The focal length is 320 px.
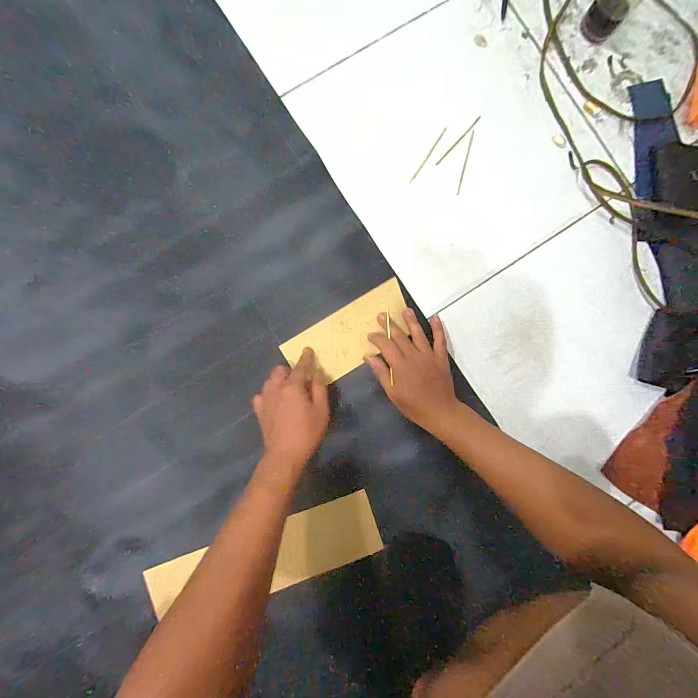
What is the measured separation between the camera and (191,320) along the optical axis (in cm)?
50.7

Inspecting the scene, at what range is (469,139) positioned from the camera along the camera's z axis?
0.49 metres

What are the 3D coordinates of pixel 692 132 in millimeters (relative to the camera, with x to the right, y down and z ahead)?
(540, -341, 504)

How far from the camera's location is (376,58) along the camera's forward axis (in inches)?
19.47

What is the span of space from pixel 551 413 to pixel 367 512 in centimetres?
31.8

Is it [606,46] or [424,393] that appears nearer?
[424,393]

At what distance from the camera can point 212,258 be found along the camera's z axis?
1.677 ft

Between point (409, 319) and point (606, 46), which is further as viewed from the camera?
point (606, 46)

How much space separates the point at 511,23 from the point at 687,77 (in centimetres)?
28.8

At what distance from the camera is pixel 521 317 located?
48.0cm

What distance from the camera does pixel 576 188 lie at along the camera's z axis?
0.49 meters

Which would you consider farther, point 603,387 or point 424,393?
point 603,387

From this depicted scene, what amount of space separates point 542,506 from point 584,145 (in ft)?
1.72

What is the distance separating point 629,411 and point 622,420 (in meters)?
0.02

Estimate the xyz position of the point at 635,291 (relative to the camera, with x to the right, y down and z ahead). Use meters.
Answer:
(0.438, -0.089, 0.491)

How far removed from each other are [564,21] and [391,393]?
0.64 m

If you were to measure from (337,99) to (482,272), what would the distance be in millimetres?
350

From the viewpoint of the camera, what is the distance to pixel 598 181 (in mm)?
489

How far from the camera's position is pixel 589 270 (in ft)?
1.61

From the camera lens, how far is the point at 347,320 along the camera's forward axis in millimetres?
472

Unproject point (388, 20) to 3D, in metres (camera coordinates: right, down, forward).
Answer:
(0.061, -0.504, 0.492)
